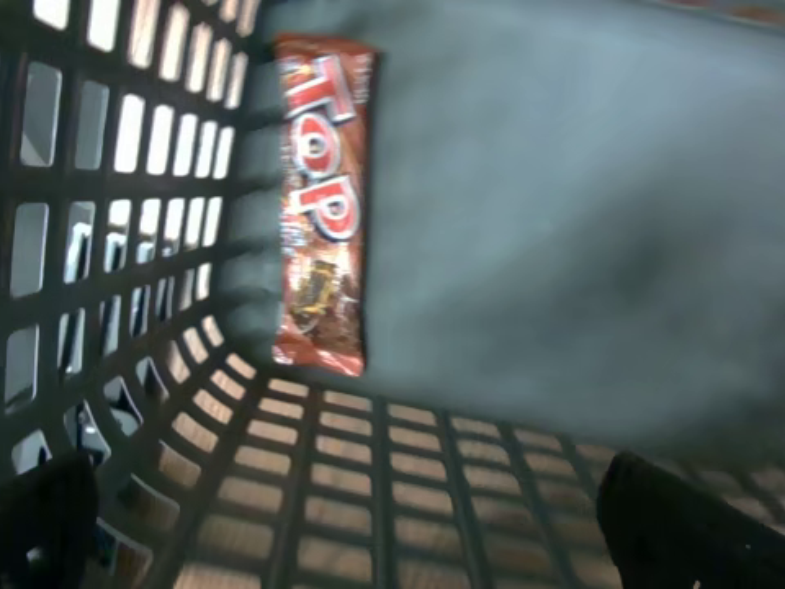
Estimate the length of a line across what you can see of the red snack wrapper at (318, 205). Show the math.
True size ≈ 17.0 cm
Opposite edges: (312, 364), (326, 38)
Apparent size = √((326 - 312)² + (364 - 38)²) = 326 px
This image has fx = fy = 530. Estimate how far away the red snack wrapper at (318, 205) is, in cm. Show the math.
Distance from the camera = focal length · true size / apparent size = 530 · 17.0 / 326 = 27.6 cm
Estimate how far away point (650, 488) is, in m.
0.080
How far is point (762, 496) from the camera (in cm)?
28.8
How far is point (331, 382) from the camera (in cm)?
30.6
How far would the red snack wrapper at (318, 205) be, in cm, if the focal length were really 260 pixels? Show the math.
Distance from the camera = focal length · true size / apparent size = 260 · 17.0 / 326 = 13.6 cm
